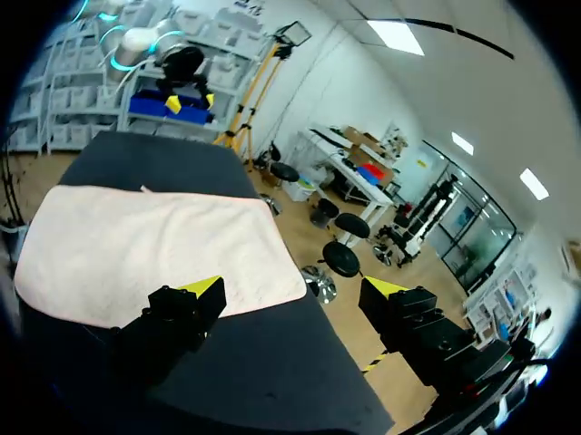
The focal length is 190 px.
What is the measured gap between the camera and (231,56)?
1.285 meters

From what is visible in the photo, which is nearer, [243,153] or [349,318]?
[349,318]

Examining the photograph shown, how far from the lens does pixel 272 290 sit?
0.378 metres

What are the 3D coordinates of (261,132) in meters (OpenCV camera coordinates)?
(-0.413, -1.036, 2.207)

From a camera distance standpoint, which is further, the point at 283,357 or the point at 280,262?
the point at 280,262

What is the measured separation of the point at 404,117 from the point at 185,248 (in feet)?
13.038

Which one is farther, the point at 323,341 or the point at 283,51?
the point at 283,51

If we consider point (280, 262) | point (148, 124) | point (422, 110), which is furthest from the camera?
point (422, 110)

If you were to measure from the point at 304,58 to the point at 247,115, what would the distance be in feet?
3.266

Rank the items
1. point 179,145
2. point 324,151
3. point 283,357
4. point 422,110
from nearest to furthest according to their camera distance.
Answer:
point 283,357 → point 179,145 → point 324,151 → point 422,110

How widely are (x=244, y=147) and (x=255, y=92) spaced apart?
0.686 m

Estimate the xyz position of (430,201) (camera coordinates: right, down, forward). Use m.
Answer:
(1.773, -0.183, 2.041)

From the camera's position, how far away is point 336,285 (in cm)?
147.9

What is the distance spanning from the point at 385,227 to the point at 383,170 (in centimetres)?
82.9

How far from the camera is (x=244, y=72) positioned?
4.775 ft

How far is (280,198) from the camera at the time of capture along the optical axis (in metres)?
2.112

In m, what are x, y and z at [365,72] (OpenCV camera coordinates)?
(1.014, -2.062, 2.053)

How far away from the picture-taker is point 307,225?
77.14 inches

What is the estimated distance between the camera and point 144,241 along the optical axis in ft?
0.994

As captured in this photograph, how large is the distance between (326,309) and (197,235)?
3.759 ft

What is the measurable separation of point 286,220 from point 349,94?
6.591ft

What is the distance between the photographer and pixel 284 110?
2.114m

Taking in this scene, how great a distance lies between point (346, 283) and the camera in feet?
5.071
